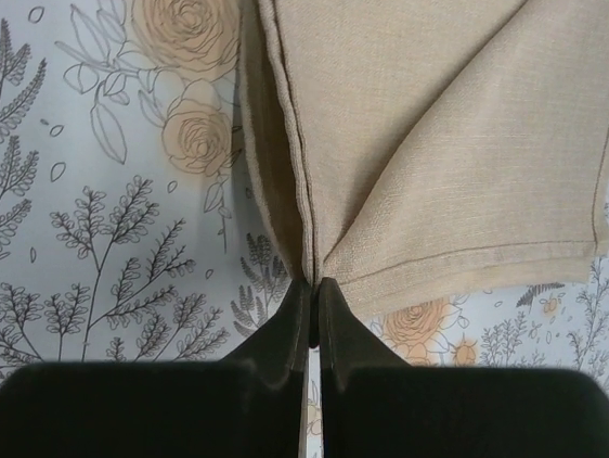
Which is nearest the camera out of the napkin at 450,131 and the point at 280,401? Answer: the point at 280,401
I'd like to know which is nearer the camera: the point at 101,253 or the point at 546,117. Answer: the point at 101,253
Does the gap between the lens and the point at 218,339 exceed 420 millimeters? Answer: nope
